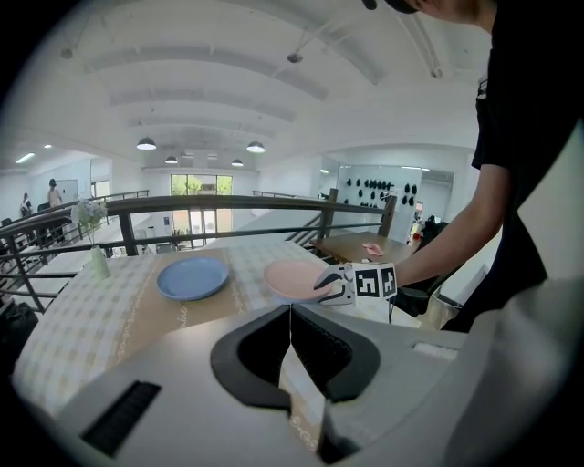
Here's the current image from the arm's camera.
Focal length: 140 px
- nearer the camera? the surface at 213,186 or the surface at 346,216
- The surface at 346,216.
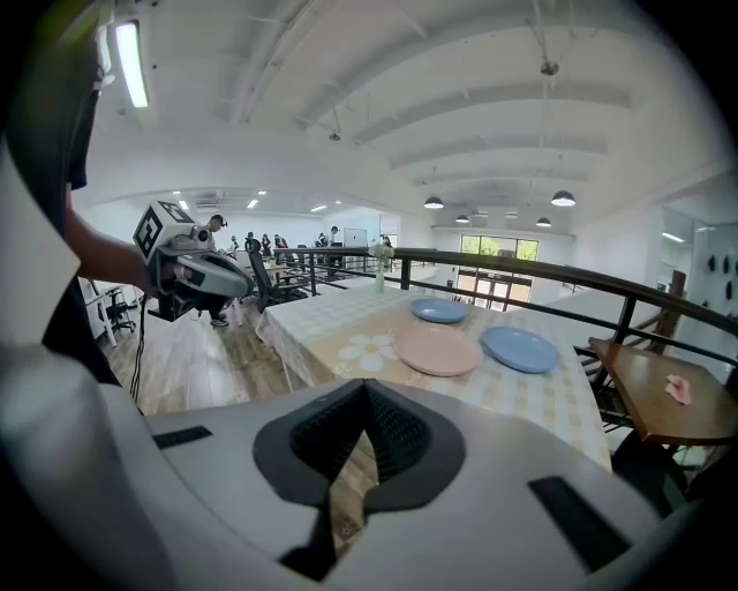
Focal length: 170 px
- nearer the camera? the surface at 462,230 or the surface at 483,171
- The surface at 483,171.
